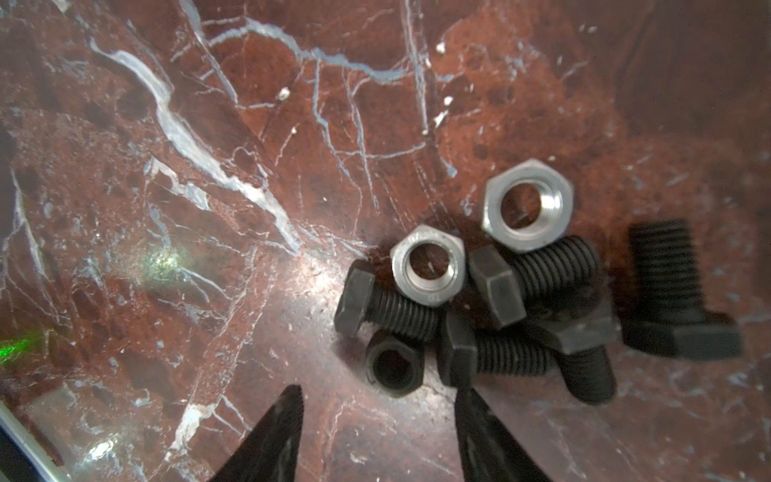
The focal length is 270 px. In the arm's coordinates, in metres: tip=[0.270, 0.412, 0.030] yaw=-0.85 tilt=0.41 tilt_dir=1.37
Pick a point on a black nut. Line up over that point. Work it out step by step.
Black nut: at (394, 367)
Where the gripper would land: (376, 386)
Error right in the picture ≈ 0.005 m
Error up in the picture ≈ 0.002 m
Picture right, in the arm's axes = (cos(yaw), sin(yaw)) = (cos(-0.85), sin(-0.85)) = (0.660, -0.751)
Picture up, in the arm's axes = (-sin(yaw), cos(yaw)) = (0.751, 0.660)
Move = error right × picture right + error up × picture up = 0.005 × (0.660, -0.751) + 0.002 × (0.751, 0.660) = (0.005, -0.002) m
New position = tip + move = (0.270, 0.412) + (0.005, -0.002) = (0.275, 0.410) m
Length of the move = √(0.005² + (-0.002)²) = 0.005 m
Lined up before moving (within 0.02 m)? 0.005 < 0.02, so yes
